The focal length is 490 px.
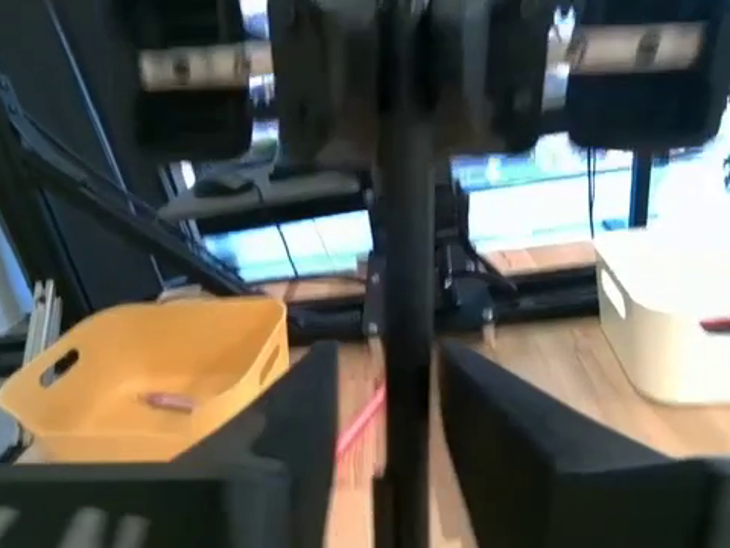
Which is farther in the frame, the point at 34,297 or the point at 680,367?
the point at 34,297

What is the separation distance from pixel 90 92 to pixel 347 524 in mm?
3033

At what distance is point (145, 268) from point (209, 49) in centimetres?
41.4

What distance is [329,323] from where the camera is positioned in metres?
0.489

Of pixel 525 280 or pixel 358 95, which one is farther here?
pixel 525 280

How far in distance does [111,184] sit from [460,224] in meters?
0.346

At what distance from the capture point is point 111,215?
1.456 feet

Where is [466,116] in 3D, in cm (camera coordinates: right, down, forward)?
(1.9, -2.9, 9.3)

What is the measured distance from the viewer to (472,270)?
50.4 cm

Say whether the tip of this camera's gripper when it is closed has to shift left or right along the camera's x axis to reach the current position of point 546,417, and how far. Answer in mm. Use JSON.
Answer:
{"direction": "right", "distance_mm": 19}

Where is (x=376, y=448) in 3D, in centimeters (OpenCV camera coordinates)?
(0.8, 12.6, 35.7)

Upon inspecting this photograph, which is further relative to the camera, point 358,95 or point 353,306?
point 353,306

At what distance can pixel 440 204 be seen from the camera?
46.5 cm

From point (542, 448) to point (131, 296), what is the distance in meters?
0.517

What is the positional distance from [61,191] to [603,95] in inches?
18.14

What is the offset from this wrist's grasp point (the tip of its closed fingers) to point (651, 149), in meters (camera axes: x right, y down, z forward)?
(0.064, -0.049, 0.014)

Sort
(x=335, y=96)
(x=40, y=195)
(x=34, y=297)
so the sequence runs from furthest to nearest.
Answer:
(x=34, y=297) > (x=40, y=195) > (x=335, y=96)

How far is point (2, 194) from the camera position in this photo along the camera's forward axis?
43.0 centimetres

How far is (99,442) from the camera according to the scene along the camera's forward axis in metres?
0.336

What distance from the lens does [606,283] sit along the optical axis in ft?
1.322

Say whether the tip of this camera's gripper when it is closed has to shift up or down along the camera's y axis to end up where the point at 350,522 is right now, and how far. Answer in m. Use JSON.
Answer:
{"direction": "down", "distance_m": 0.136}

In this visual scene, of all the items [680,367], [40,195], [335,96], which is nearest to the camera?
[335,96]

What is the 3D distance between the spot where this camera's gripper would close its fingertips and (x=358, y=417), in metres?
0.291

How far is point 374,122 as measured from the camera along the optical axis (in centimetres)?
9.3

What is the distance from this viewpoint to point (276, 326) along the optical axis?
1.245ft

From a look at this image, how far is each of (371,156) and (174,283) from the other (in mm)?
454

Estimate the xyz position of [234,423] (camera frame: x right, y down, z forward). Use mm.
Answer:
(-18, 20, 66)
